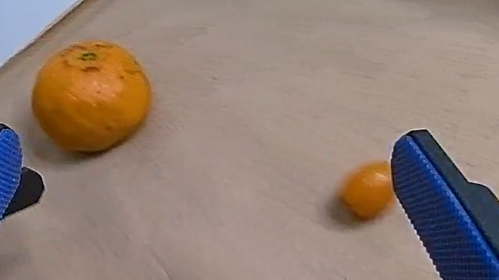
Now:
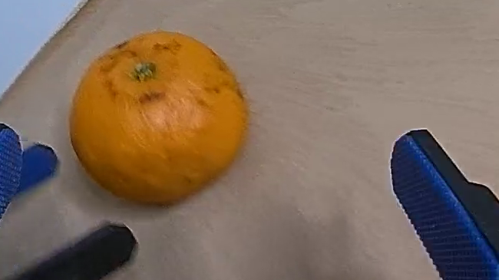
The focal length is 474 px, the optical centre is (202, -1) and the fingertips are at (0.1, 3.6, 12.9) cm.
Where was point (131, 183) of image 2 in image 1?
[70, 125]
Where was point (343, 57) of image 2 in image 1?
[217, 66]
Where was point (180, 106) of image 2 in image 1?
[108, 76]
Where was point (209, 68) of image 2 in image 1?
[128, 61]
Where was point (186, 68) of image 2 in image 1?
[115, 58]
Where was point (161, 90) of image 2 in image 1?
[98, 66]
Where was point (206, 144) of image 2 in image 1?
[123, 104]
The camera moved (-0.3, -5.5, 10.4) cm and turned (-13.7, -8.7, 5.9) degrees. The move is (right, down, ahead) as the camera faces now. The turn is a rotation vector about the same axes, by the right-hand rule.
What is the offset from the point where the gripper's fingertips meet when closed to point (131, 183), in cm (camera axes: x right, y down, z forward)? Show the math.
In image 1: (70, 125)
Lens distortion: significant, but it mostly cancels in the depth
With the camera's turn undone = (70, 125) rotated by (13.7, 8.7, -5.9) degrees = (155, 15)
Shift in y = 15 − 183 = -168 px
Pixels from centre = 15 − (-1) = 16 px
Depth = (focal length × move down − pixels from centre × move ahead) / shift = (474 × (-5.5) − 16 × 10.4) / (-168) = (-2607 − 166.4) / (-168) = -2773.4 / (-168) = 16.5 cm
Right of the camera ≈ -2.6 cm
Down from the camera ≈ 6.8 cm
Offset = (right, down, depth) − fingertips = (-2.6, 6.8, 16.5) − (0.1, 3.6, 12.9) = (-2.7, 3.2, 3.6) cm
Between the fingers? no
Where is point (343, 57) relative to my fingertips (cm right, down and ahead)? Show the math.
In image 1: (217, 66)
Lens distortion: small
With the camera's turn undone = (217, 66) rotated by (13.7, 8.7, -5.9) degrees = (291, -53)
Shift in y = -53 − 57 = -110 px
Pixels from centre = -53 − (-1) = -52 px
Depth = (focal length × move down − pixels from centre × move ahead) / shift = (474 × (-5.5) − (-52) × 10.4) / (-110) = (-2607 − (-540.8)) / (-110) = -2066.2 / (-110) = 18.8 cm
Right of the camera ≈ 5.8 cm
Down from the camera ≈ 2.4 cm
Offset = (right, down, depth) − fingertips = (5.8, 2.4, 18.8) − (0.1, 3.6, 12.9) = (5.7, -1.2, 5.9) cm
Between the fingers? no
